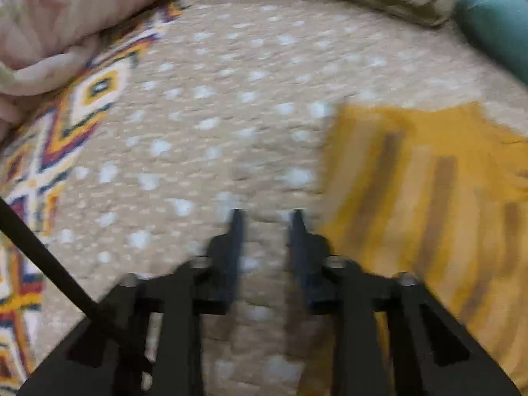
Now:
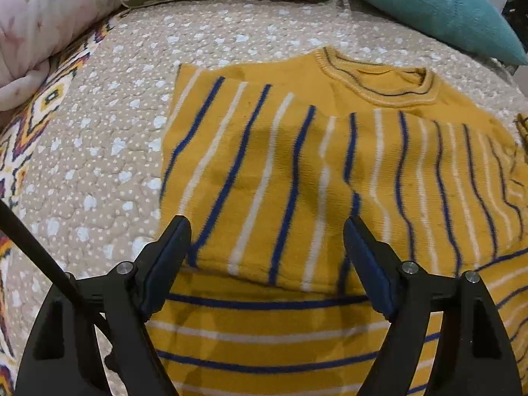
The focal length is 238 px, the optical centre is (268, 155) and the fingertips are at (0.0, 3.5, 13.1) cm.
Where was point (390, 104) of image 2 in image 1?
[522, 187]
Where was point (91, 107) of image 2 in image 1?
[169, 123]
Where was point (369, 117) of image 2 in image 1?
out of view
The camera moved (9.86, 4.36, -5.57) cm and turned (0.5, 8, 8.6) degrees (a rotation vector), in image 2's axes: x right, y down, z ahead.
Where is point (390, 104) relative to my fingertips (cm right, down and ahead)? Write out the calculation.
Same point in image 1: (522, 187)
Lens distortion: too large to triangulate
Estimated depth ≈ 19.8 cm
Right of the camera ≈ 11.5 cm
Down from the camera ≈ -4.8 cm
Offset = (right, down, depth) - fingertips = (11.5, -4.8, 19.8) - (0.0, 3.5, 13.1) = (11.5, -8.3, 6.7) cm
Would closing now pinch that exact spot? no
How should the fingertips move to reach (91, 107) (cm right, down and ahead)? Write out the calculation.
Same point in image 1: (169, 123)
Lens distortion: too large to triangulate
Estimated depth ≈ 20.9 cm
Right of the camera ≈ -19.8 cm
Down from the camera ≈ -5.4 cm
Offset = (right, down, depth) - fingertips = (-19.8, -5.4, 20.9) - (0.0, 3.5, 13.1) = (-19.8, -8.9, 7.8) cm
Would closing now pinch that exact spot? no
